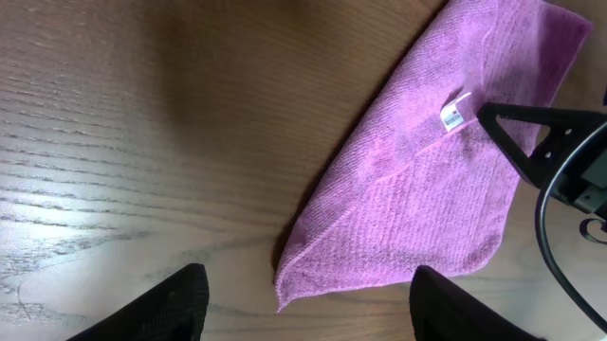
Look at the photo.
Looking at the gripper, is the cloth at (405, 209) off to its left or its right?
For alignment with the cloth, the direction of travel is right.

What is the depth gap between the gripper fingertips and the cloth, along the approach direction only?
The cloth lies ahead of the gripper tips, along the gripper axis, by 16.7 cm.

